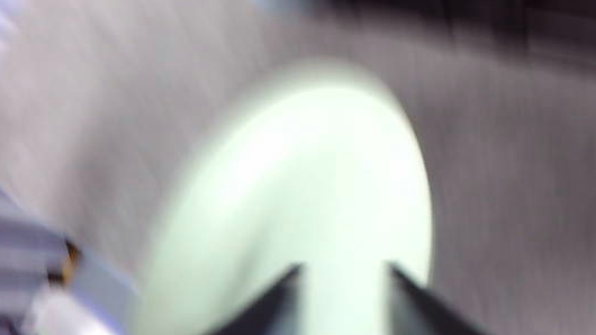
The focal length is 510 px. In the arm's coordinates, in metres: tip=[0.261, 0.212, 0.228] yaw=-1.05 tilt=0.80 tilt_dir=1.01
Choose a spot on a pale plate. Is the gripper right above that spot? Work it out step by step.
Pale plate: at (303, 201)
Going straight down, the gripper lands at: (497, 317)
Error right in the picture ≈ -0.089 m
Error up in the picture ≈ 0.062 m
Picture right, in the arm's axes = (cos(yaw), sin(yaw)) = (cos(-1.05), sin(-1.05)) = (0.498, -0.867)
Picture up, in the arm's axes = (-sin(yaw), cos(yaw)) = (0.867, 0.498)
Move = error right × picture right + error up × picture up = -0.089 × (0.498, -0.867) + 0.062 × (0.867, 0.498) = (0.009, 0.108) m
Target = tip + move = (0.261, 0.212) + (0.009, 0.108) = (0.270, 0.320) m
Distance to move = √(0.009² + 0.108²) = 0.108 m
Lined up (within 0.02 m)? 0.108 ≥ 0.02, so no
